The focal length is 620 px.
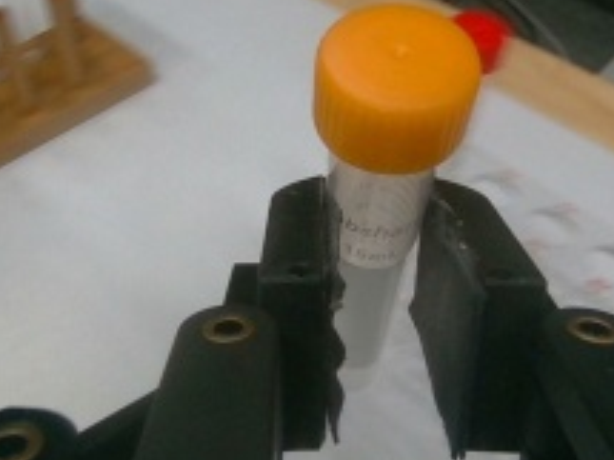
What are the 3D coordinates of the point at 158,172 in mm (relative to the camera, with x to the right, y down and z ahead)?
(-76, -30, 320)

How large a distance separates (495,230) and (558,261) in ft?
0.46

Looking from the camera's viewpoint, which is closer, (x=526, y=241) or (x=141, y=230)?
(x=526, y=241)

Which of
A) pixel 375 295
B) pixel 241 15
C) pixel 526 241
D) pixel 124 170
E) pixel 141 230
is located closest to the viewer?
pixel 375 295

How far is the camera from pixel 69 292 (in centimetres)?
27.1

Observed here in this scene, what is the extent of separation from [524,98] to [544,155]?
0.08m

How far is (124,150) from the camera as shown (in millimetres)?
328

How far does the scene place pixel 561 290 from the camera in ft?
0.67

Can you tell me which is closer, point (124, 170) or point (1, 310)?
point (1, 310)

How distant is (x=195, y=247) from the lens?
291 mm

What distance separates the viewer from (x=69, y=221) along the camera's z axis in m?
0.29

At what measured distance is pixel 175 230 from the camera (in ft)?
0.97

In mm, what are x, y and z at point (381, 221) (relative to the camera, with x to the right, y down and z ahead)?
(10, -1, 85)

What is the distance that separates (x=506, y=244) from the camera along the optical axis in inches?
3.19

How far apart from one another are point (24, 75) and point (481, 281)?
0.29m

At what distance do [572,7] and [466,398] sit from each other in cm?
184.1

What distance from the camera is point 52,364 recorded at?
250 millimetres
